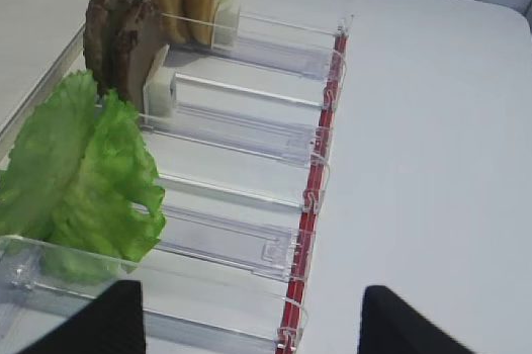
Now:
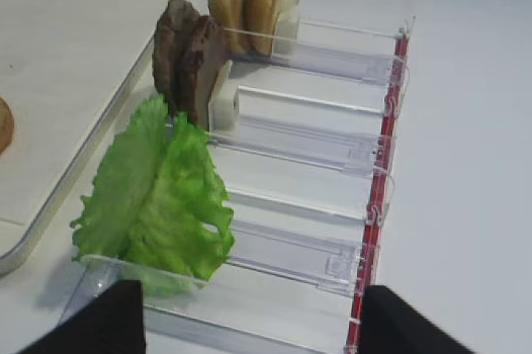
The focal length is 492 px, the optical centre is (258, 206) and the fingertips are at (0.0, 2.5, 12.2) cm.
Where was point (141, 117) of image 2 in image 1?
[65, 90]
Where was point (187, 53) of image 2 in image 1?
[120, 32]
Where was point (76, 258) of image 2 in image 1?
out of view
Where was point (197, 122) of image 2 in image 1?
[129, 101]
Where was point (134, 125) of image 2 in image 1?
[57, 98]
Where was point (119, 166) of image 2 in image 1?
[40, 140]
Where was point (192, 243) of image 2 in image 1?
[121, 224]
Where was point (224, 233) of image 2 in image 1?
[154, 213]
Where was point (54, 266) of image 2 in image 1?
out of view
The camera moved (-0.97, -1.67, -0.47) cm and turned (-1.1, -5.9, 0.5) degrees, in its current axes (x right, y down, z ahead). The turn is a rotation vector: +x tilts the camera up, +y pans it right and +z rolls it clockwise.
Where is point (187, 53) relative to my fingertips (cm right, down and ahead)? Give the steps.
In image 1: (120, 32)
Lens distortion: small
Without the rotation = (120, 32) rotated by (1.1, 5.9, -0.5) degrees = (171, 26)
Parallax in y = 26 - 53 = -27 px
Pixels from centre = 26 - 206 = -180 px
Depth = (focal length * move down - pixels from centre * move ahead) / parallax = (492 * (-1.67) - (-180) * (-0.47)) / (-27) = (-821.64 - 84.6) / (-27) = -906.24 / (-27) = 33.6 cm
Right of the camera = (x - centre x) * depth / focal length = (187 - 258) * 33.6 / 492 = -4.8 cm
Down from the camera = (y - centre y) * depth / focal length = (53 - 206) * 33.6 / 492 = -10.4 cm
From the fingertips = (right, down, depth) - fingertips = (-4.8, -10.4, 33.6) - (0.0, 2.5, 12.2) = (-4.8, -12.9, 21.4) cm
If I closed now, would that point be between the fingertips? no
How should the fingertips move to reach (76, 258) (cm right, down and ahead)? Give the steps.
In image 1: out of view, so can't triangulate
Depth ≈ 28.8 cm
Right of the camera = (x - centre x) * depth / focal length = (76 - 258) * 28.8 / 492 = -10.7 cm
Down from the camera = (y - centre y) * depth / focal length = (258 - 206) * 28.8 / 492 = 3.0 cm
From the fingertips = (right, down, depth) - fingertips = (-10.7, 3.0, 28.8) - (0.0, 2.5, 12.2) = (-10.7, 0.5, 16.6) cm
If I closed now, would that point be between the fingertips? no
